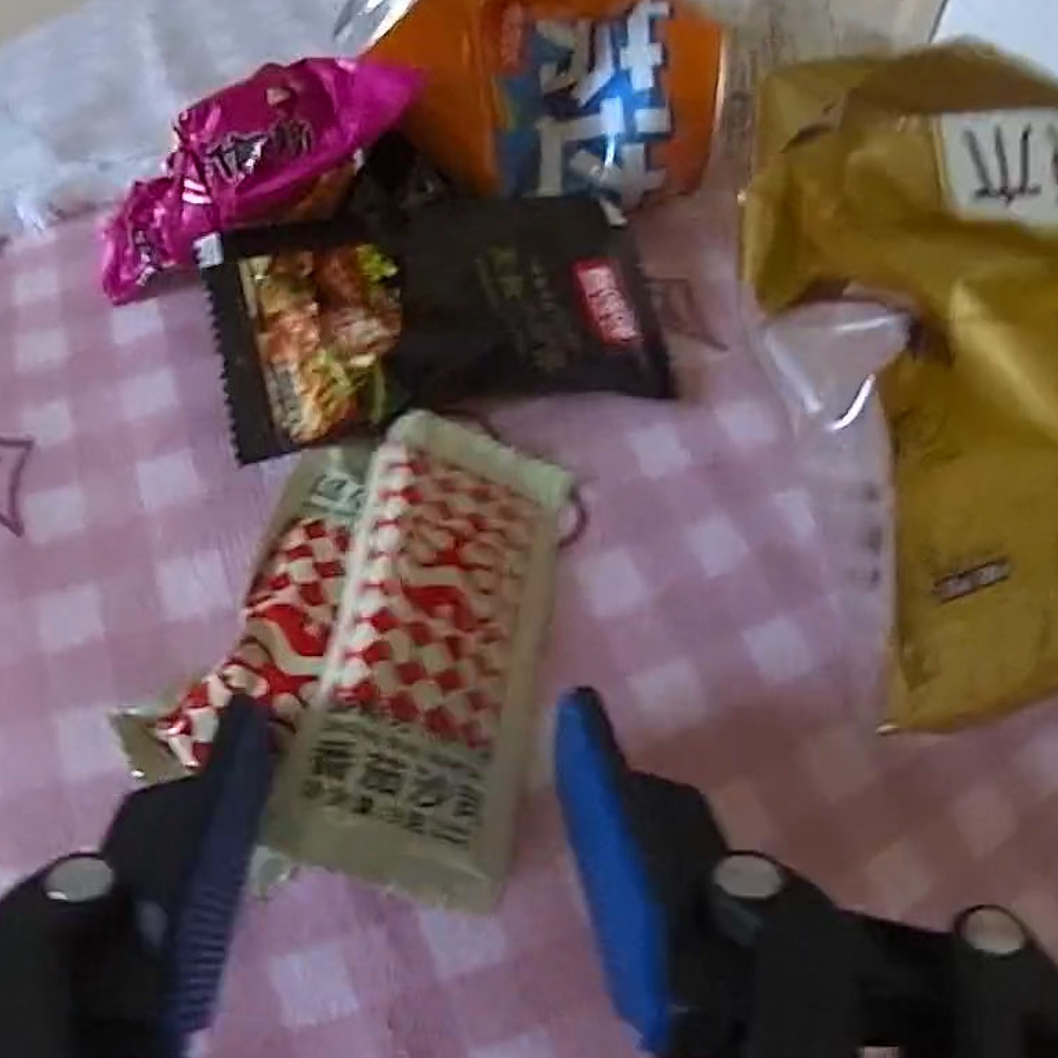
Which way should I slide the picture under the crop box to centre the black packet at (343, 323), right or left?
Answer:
right
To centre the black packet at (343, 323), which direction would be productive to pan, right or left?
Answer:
left
